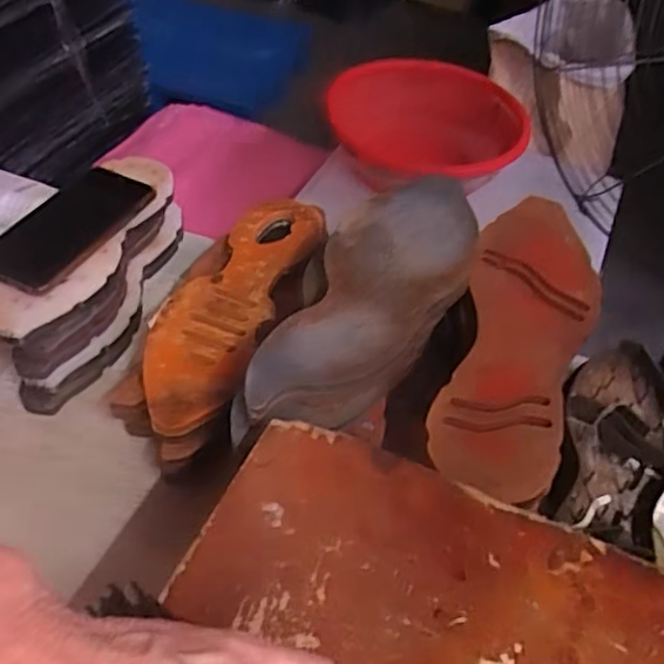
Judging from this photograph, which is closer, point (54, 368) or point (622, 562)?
point (622, 562)

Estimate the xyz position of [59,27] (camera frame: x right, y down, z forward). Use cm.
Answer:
(-65.6, -73.2, 166.6)

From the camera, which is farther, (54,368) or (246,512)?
(54,368)

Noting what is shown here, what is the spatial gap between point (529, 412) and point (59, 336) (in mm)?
384

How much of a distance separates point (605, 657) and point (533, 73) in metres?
1.522

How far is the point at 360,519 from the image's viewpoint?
37.1cm

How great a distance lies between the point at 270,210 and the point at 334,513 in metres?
0.405

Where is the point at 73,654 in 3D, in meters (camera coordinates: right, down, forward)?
(-0.074, 0.092, 0.197)

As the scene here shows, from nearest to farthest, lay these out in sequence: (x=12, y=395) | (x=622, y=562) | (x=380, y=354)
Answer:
1. (x=622, y=562)
2. (x=380, y=354)
3. (x=12, y=395)

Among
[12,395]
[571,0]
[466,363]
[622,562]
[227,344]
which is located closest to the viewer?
[622,562]

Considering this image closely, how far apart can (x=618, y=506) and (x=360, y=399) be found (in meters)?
0.254

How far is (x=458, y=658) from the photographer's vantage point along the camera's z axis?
12.90 inches

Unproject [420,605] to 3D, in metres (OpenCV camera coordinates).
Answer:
(0.044, 0.135, 0.342)

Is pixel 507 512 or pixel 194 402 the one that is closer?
pixel 507 512

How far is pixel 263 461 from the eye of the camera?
0.393 metres

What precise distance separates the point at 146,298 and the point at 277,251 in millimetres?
187

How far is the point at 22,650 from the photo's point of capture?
19.4 centimetres

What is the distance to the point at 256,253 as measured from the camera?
671mm

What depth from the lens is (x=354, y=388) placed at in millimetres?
463

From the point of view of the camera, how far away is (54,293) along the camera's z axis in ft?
1.882

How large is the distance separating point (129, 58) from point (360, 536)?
1862 mm

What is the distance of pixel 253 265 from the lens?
0.659 m

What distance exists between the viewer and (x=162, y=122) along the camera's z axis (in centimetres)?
186.2
